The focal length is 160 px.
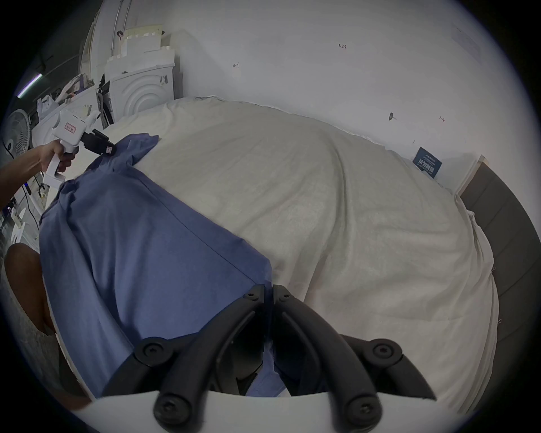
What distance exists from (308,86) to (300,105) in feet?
0.417

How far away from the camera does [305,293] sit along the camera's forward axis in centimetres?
15.7

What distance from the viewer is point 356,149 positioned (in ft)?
1.513

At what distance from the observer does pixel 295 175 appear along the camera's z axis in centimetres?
29.5

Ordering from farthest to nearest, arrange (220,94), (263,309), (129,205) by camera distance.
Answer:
1. (220,94)
2. (129,205)
3. (263,309)

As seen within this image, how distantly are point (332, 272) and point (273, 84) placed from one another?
102.2 centimetres

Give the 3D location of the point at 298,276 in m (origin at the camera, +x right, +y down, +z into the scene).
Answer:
(0.031, 0.067, 0.170)

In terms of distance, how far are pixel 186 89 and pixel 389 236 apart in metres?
1.705

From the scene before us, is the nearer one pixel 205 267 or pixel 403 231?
pixel 205 267

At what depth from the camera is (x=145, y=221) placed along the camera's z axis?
18.0cm

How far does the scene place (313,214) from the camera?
0.234 metres

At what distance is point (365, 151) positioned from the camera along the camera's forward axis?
18.88 inches

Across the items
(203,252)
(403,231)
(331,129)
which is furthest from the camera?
(331,129)

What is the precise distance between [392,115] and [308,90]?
46.6 centimetres

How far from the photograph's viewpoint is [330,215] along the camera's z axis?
23.7cm

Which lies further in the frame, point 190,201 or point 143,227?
point 190,201

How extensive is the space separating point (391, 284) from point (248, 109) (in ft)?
2.728

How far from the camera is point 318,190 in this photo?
0.898 feet

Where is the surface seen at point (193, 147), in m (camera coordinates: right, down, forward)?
(-0.187, -0.166, 0.336)

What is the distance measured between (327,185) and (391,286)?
0.677 ft

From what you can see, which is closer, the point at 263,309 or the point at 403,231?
the point at 263,309

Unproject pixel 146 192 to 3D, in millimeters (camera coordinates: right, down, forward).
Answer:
(-210, -40, 216)

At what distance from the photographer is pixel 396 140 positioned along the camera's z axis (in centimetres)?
61.6
